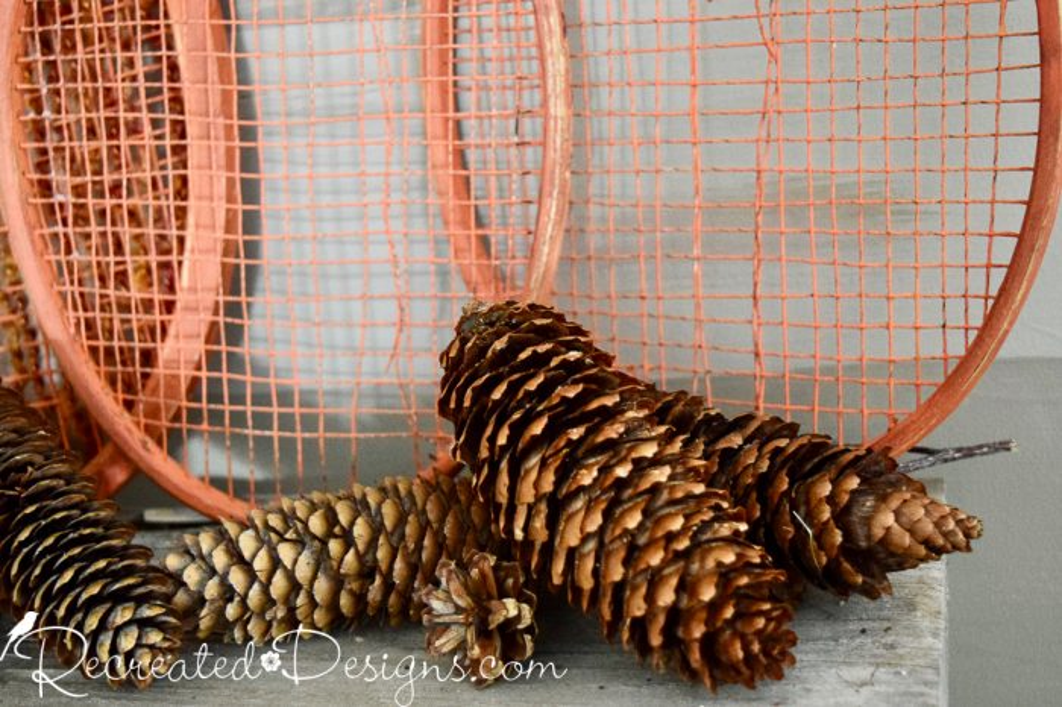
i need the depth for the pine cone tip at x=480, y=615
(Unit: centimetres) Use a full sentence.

In this image, the depth of the pine cone tip at x=480, y=615 is roughly 55.8 centimetres.

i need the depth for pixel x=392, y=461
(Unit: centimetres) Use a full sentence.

In this image, the depth of pixel x=392, y=461 is roughly 72.7 centimetres.

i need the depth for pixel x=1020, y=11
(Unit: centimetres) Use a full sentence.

In this image, the depth of pixel x=1020, y=11 is roughly 63.6 centimetres.

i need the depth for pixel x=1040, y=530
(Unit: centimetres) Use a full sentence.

In this image, the depth of pixel x=1040, y=530 is roughly 67.4 centimetres.

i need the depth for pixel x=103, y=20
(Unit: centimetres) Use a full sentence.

In this image, the depth of pixel x=103, y=20 is roughly 70.2 centimetres.

